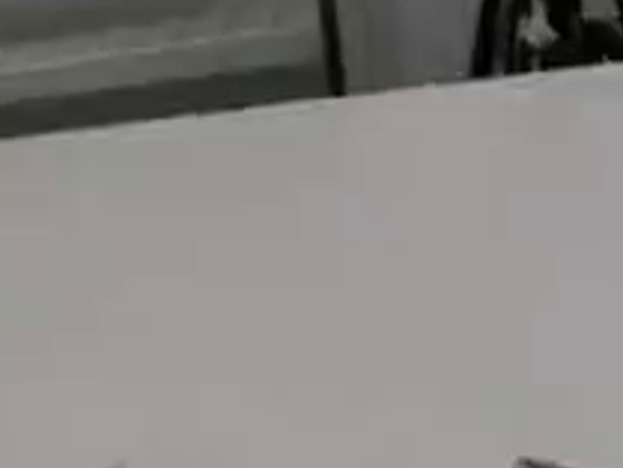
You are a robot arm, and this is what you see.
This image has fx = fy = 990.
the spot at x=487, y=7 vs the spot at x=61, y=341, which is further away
spot at x=487, y=7
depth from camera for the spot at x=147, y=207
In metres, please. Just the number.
0.547
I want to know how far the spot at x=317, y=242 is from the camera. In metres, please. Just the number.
0.472
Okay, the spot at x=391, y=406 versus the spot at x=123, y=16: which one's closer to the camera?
spot at x=391, y=406
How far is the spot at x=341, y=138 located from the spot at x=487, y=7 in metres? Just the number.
0.816
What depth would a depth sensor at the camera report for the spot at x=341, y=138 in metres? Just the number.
0.592
